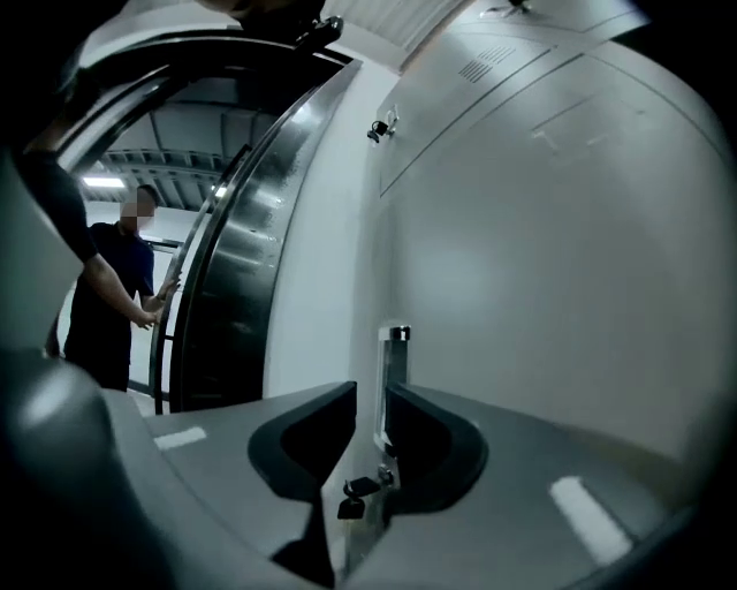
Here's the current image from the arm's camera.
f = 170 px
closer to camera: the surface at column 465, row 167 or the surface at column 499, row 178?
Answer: the surface at column 499, row 178
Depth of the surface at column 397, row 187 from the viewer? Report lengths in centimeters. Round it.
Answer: 21 centimetres
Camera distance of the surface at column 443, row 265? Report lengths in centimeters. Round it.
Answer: 13 centimetres
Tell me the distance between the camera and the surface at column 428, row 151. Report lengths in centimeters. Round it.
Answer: 17 centimetres
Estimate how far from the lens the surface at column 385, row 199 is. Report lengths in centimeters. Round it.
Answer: 23 centimetres
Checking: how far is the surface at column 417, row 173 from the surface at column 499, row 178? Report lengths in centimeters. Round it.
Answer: 10 centimetres
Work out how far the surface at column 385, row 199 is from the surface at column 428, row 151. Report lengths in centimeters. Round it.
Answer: 9 centimetres
